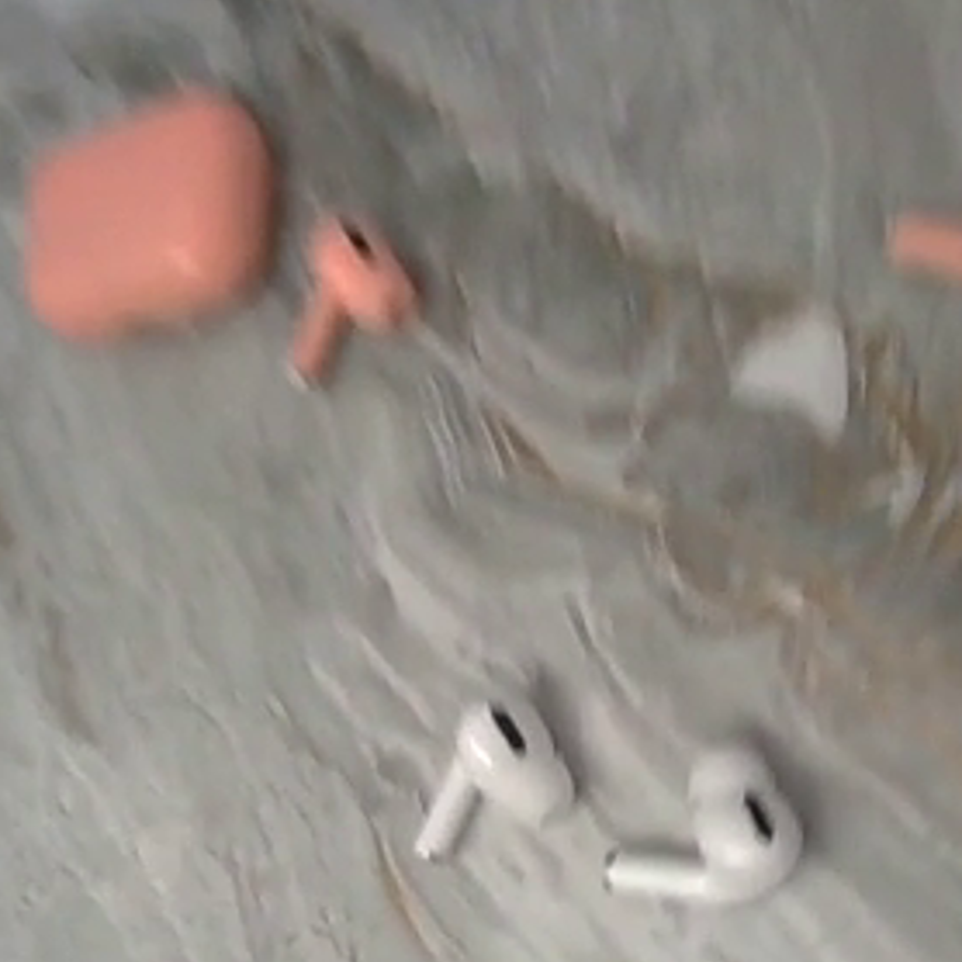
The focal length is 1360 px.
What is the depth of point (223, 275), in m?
0.266
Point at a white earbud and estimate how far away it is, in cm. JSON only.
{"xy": [742, 859], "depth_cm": 19.6}
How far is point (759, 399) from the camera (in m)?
0.219
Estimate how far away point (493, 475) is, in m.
0.241
